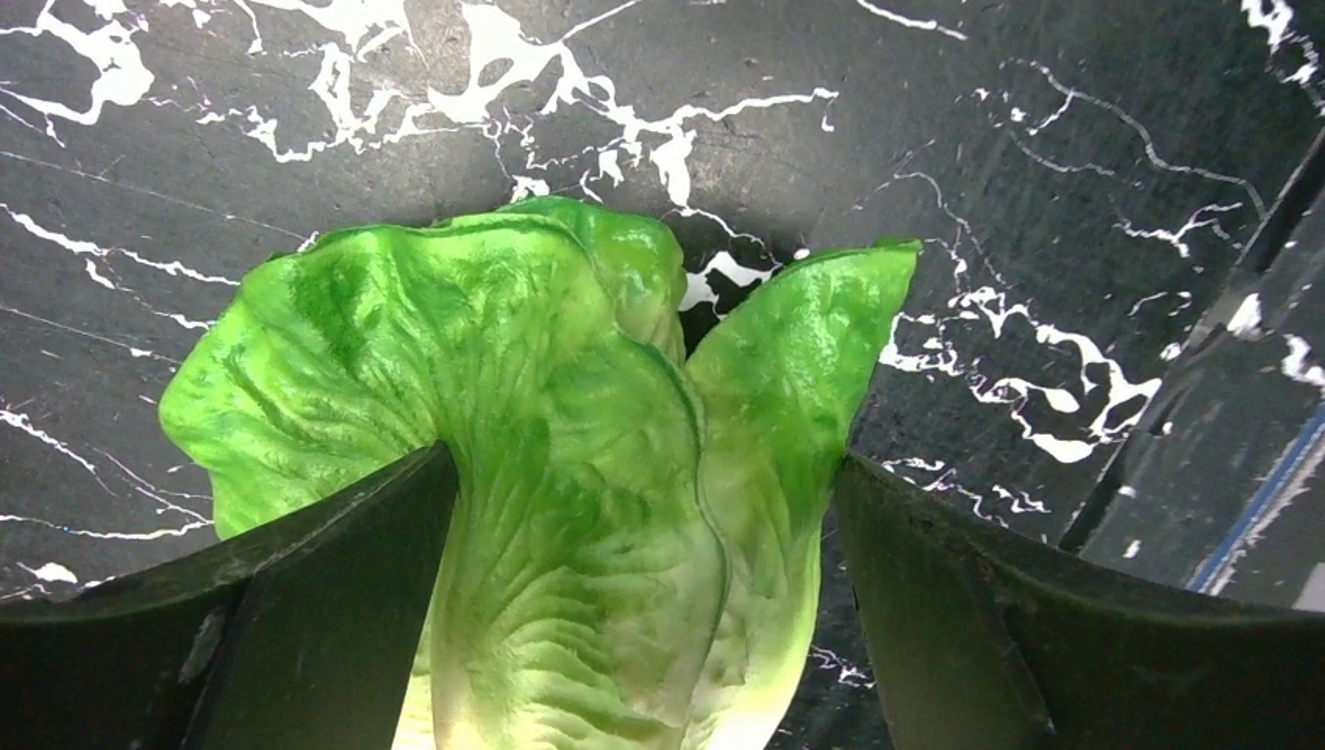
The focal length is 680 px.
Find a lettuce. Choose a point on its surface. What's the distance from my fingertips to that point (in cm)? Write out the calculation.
Where the fingertips would meet: at (641, 466), depth ~ 14.9 cm
Lettuce: at (547, 469), depth ~ 12.8 cm
Forward = object depth - fingertip depth = 12.8 - 14.9 = -2.1 cm
Right of the fingertips ~ -1.7 cm
Down from the fingertips ~ -0.2 cm
Straight-line distance = sqrt(forward**2 + right**2 + down**2) = sqrt((-2.1)**2 + (-1.7)**2 + (-0.2)**2) = 2.7 cm
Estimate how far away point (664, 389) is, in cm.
12.8
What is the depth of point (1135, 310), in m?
0.221
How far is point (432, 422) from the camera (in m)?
0.136
